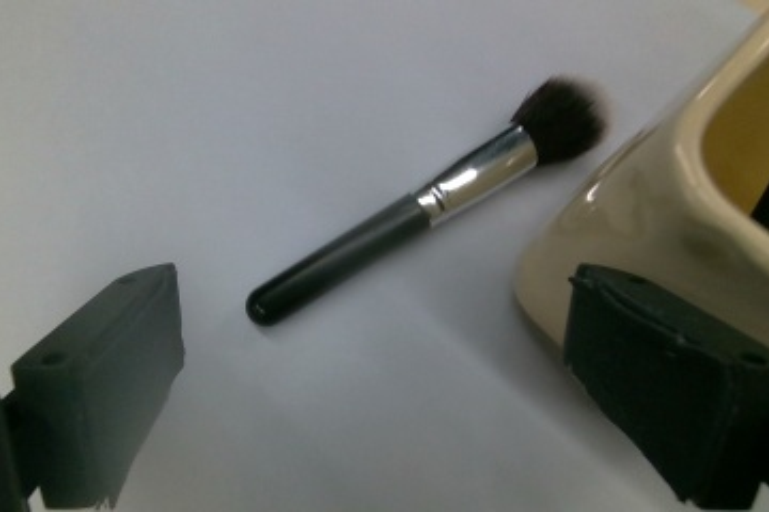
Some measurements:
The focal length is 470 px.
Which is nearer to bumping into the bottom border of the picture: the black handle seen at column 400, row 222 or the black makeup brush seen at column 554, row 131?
the black handle
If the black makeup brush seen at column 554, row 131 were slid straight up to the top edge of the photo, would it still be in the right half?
yes
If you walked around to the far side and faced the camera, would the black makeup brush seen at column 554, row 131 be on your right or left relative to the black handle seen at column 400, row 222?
left
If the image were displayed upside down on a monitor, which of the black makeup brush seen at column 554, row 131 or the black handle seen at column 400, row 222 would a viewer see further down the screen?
the black makeup brush
